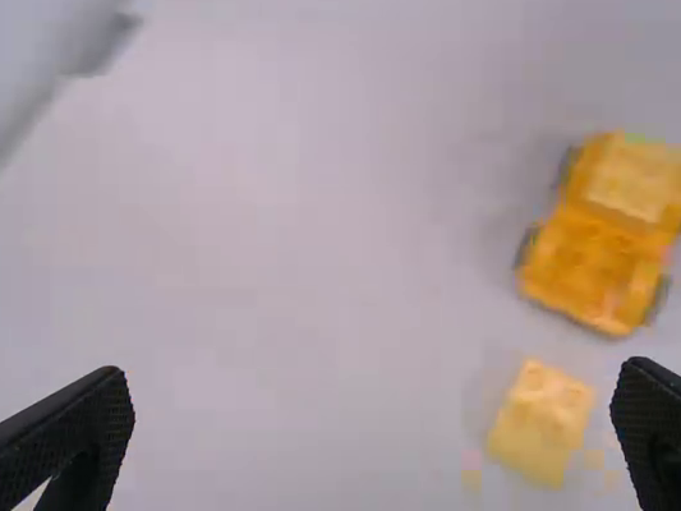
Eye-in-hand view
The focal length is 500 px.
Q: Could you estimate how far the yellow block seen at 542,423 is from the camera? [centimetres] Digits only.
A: 21.2
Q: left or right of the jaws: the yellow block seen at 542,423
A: right
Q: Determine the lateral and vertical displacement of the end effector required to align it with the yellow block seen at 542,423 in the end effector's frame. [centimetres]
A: right 7.3, down 10.3
